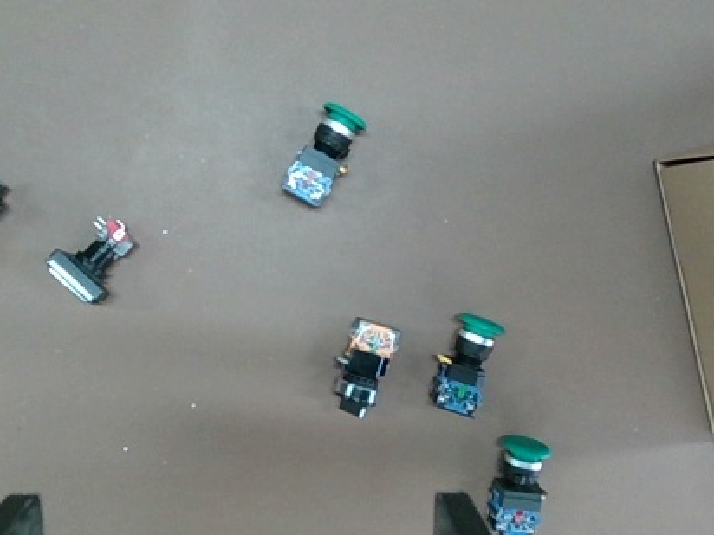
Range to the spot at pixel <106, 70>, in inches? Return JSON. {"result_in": 20.6}
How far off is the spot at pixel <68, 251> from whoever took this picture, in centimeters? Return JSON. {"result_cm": 52.4}
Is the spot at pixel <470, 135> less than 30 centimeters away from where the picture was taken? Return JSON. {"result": false}
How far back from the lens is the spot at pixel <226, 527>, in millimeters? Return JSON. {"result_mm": 550}
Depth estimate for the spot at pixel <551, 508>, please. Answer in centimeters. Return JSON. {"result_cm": 58.5}
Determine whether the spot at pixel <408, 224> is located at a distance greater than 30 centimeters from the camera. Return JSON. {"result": true}
